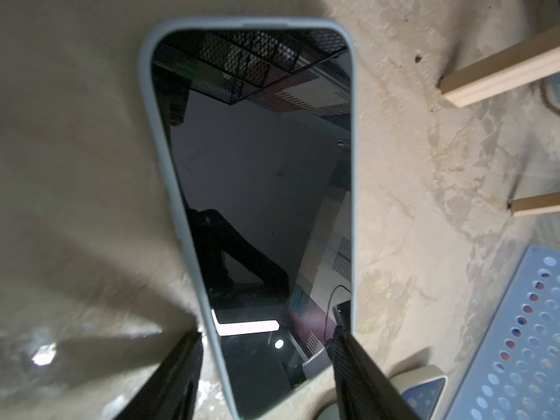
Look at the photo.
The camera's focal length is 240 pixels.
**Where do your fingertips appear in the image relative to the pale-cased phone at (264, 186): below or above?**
below

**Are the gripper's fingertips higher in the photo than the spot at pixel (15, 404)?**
yes

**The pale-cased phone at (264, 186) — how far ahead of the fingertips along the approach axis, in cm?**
approximately 1.8 centimeters

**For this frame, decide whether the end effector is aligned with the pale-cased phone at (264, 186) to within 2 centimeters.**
no

